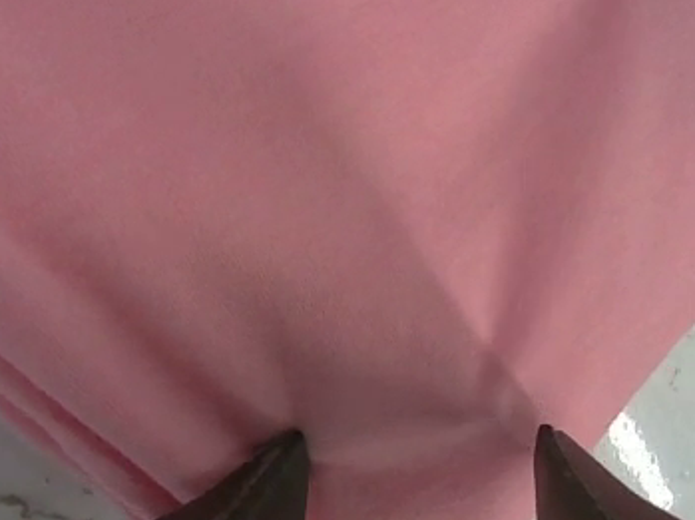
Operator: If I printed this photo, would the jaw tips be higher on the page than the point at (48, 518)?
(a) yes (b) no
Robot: a
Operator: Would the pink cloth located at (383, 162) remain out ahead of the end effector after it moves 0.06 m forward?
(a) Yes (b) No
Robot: b
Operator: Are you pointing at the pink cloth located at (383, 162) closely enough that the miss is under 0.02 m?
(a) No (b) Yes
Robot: a
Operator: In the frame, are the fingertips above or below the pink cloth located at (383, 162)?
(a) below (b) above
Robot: a
